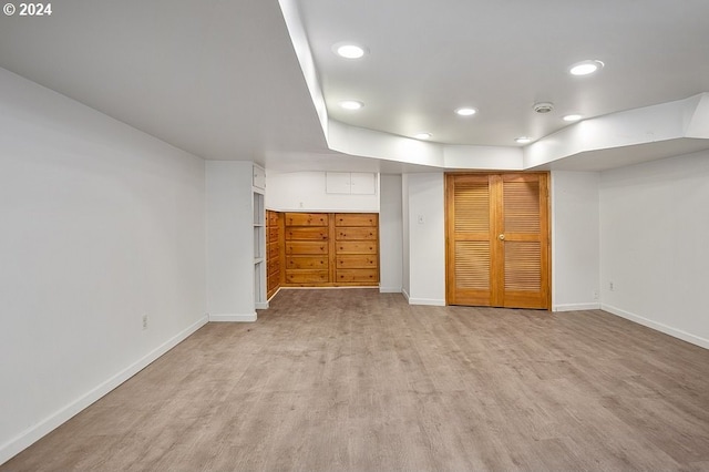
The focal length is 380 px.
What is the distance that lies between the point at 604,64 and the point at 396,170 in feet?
9.42

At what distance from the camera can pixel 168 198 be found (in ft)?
12.0

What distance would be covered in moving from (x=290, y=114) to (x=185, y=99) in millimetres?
685

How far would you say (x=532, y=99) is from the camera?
3.13 metres

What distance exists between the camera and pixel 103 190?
2.72 meters

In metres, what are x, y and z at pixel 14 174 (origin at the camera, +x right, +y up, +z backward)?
(-1.81, 0.33, -2.01)

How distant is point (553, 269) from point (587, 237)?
0.65 metres

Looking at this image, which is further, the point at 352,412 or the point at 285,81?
the point at 352,412

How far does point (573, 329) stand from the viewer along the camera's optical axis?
168 inches

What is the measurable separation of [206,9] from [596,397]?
3171 millimetres

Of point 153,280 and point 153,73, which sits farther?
point 153,280

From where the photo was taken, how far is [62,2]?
1.31m

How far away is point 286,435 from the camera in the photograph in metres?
2.15

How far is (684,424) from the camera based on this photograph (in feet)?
7.29

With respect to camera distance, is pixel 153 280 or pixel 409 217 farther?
pixel 409 217

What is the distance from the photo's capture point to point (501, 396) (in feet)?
8.63

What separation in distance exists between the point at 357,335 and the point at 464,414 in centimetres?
188

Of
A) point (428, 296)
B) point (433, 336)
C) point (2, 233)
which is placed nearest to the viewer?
point (2, 233)

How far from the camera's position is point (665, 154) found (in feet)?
12.8

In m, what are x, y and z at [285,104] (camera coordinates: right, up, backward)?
(-0.45, 0.86, -2.46)

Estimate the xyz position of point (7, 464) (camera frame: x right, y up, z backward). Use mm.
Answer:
(-1738, -1145, -1883)

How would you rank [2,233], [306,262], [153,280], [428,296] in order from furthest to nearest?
[306,262] > [428,296] > [153,280] > [2,233]

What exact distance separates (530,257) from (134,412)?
4.83 metres
